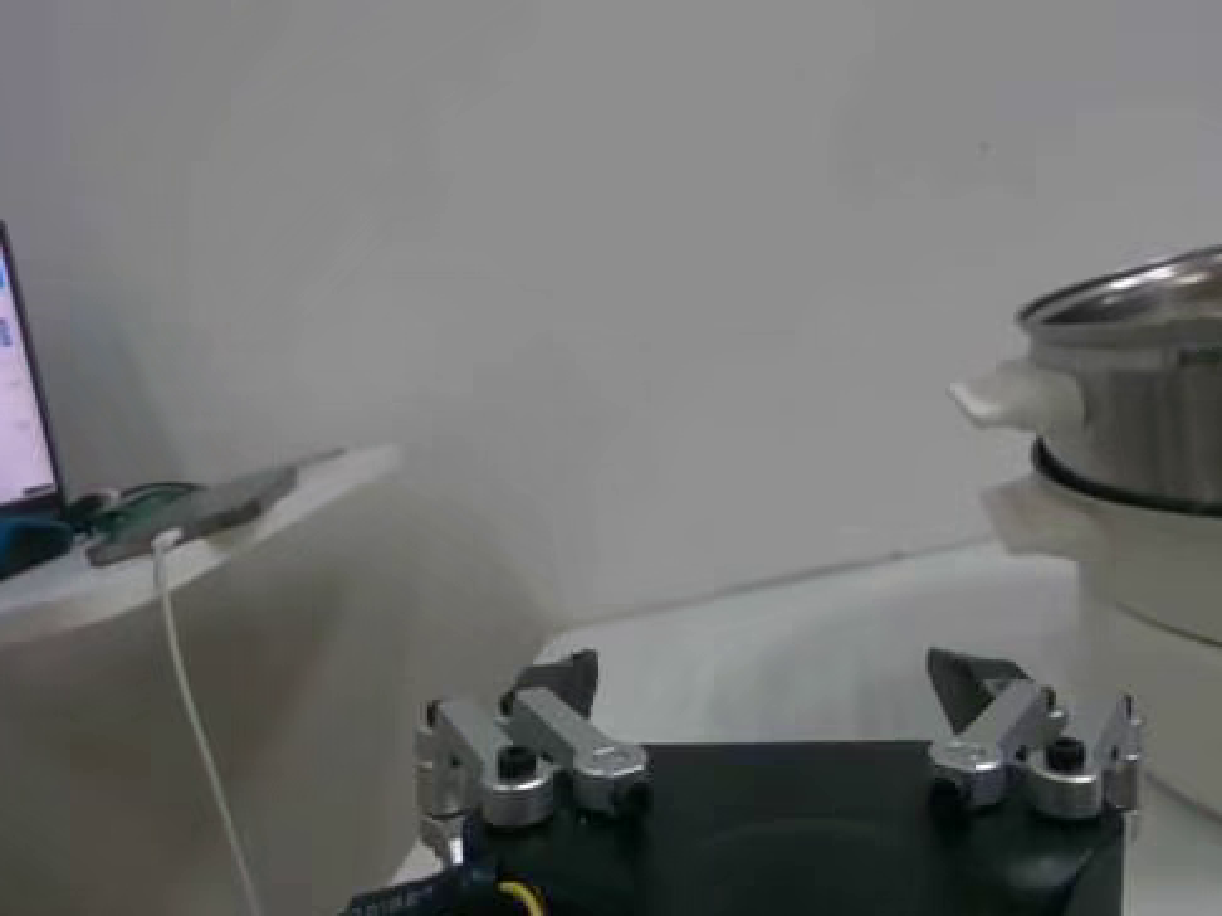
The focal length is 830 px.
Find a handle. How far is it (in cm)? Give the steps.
Pixel: (1024, 396)
Endpoints: (951, 396), (1082, 396)
Size in the image = 1082 − 951 = 131 px
Physical size ≈ 5.8 cm
Distance from the camera = focal length × physical size ÷ size in the image = 830 × 5.8 ÷ 131 = 36.7 cm
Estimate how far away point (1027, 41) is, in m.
0.635
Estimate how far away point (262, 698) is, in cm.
82.8
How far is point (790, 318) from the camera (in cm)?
70.0
